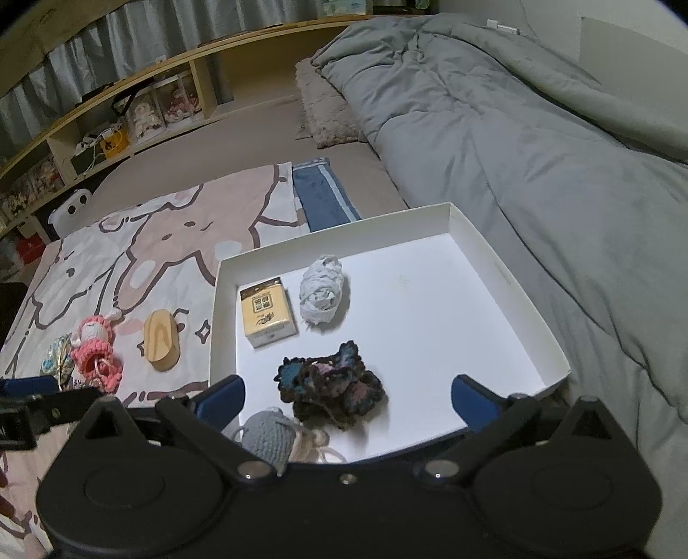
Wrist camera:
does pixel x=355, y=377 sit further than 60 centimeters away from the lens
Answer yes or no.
no
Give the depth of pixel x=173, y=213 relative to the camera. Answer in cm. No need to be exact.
58
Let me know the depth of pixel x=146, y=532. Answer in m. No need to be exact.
0.03
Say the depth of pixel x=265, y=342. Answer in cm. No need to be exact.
35
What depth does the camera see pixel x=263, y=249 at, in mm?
394
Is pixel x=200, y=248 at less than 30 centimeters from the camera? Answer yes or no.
no
